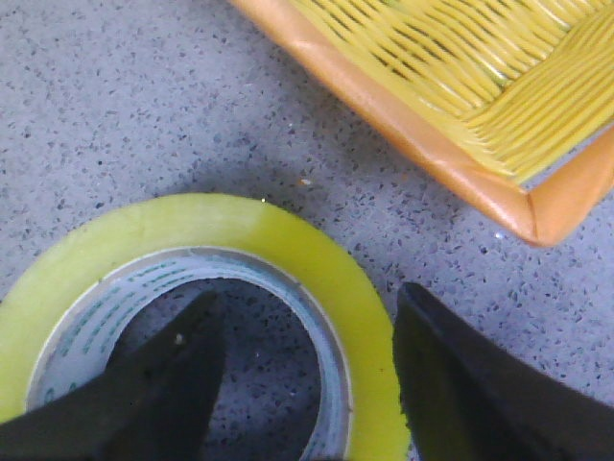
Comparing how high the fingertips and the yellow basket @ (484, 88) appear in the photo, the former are lower.
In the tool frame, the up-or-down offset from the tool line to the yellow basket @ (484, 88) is 2.1 inches up.
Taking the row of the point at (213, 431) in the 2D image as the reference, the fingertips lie above it.
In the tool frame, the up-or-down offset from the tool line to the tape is 0.2 inches up.
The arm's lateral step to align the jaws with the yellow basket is 2.7 inches to the right.
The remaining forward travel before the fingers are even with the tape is 0.3 inches.
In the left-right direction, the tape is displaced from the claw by 2.4 inches to the left.
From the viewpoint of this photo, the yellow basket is 7.0 inches away.
